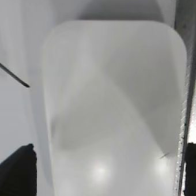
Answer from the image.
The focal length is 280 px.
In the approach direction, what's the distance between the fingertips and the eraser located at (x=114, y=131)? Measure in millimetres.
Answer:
about 21 mm
